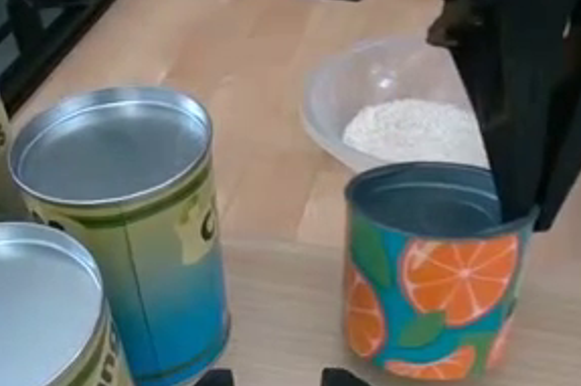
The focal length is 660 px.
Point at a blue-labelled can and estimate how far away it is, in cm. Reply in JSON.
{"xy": [110, 160], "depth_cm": 21.4}
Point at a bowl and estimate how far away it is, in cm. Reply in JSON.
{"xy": [393, 69], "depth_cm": 44.1}
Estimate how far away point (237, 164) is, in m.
0.438
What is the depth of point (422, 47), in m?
0.435
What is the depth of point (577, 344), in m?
0.259
